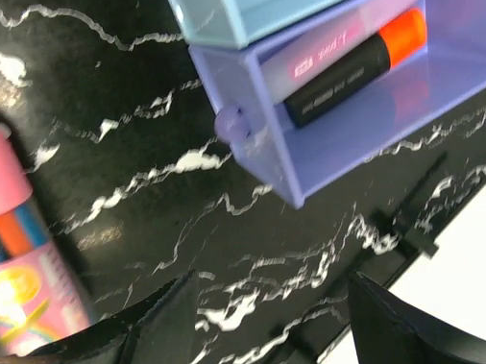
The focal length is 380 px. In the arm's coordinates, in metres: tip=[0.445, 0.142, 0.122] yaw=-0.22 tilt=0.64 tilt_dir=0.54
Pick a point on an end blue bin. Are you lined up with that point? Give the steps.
End blue bin: at (475, 34)
Where the gripper would land if lowered straight down: (189, 195)
Offset right in the picture ≈ 0.168 m
Offset up in the picture ≈ 0.091 m
Picture right, in the arm's axes = (cos(yaw), sin(yaw)) = (cos(-0.22), sin(-0.22)) = (0.976, -0.218)
Picture up, in the arm's axes = (-sin(yaw), cos(yaw)) = (0.218, 0.976)
Move = offset right × picture right + offset up × picture up = 0.168 × (0.976, -0.218) + 0.091 × (0.218, 0.976) = (0.184, 0.052) m
Goal = tip + move = (0.445, 0.142) + (0.184, 0.052) = (0.629, 0.194) m
Length of the move = √(0.184² + 0.052²) = 0.191 m
Lined up (within 0.02 m)? 0.191 ≥ 0.02, so no
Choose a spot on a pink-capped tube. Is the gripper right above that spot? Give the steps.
Pink-capped tube: at (27, 299)
Where the gripper would land if lowered straight down: (189, 195)
Offset right in the picture ≈ -0.093 m
Offset up in the picture ≈ -0.023 m
Picture right, in the arm's axes = (cos(yaw), sin(yaw)) = (cos(-0.22), sin(-0.22)) = (0.976, -0.218)
Picture up, in the arm's axes = (-sin(yaw), cos(yaw)) = (0.218, 0.976)
Move = offset right × picture right + offset up × picture up = -0.093 × (0.976, -0.218) + (-0.023) × (0.218, 0.976) = (-0.096, -0.002) m
Goal = tip + move = (0.445, 0.142) + (-0.096, -0.002) = (0.349, 0.140) m
Length of the move = √((-0.096)² + (-0.002)²) = 0.096 m
Lined up (within 0.02 m)? 0.096 ≥ 0.02, so no
